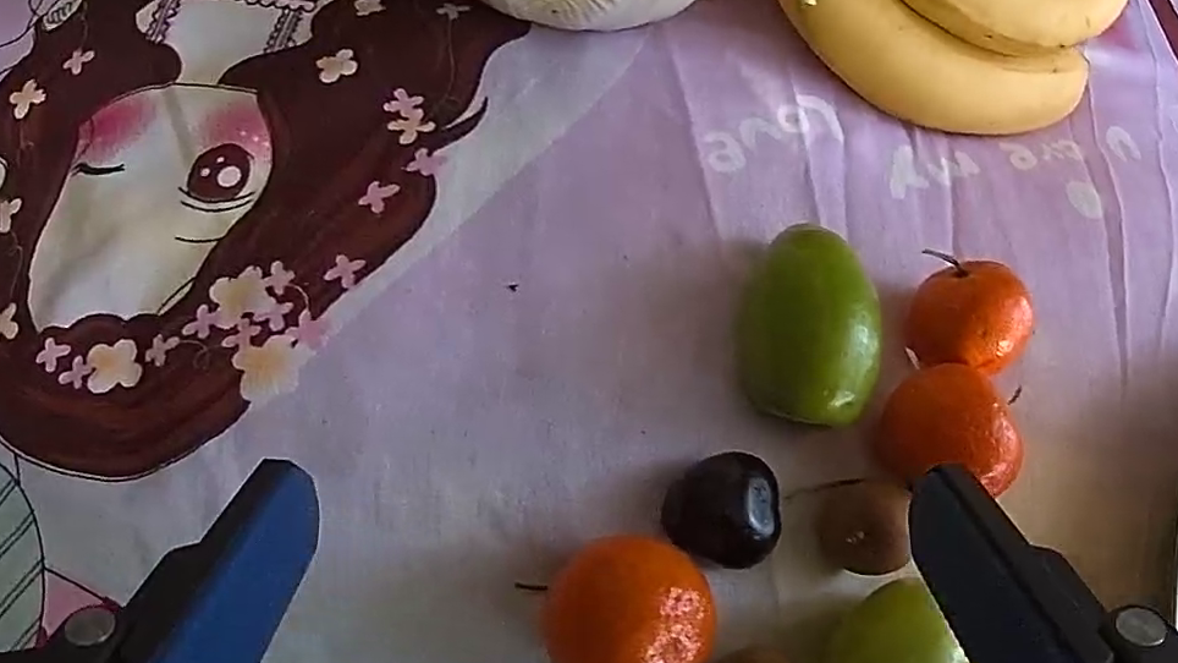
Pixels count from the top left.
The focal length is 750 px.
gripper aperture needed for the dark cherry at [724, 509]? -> 1.1 inches.
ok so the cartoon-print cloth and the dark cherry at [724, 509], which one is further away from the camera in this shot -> The cartoon-print cloth.
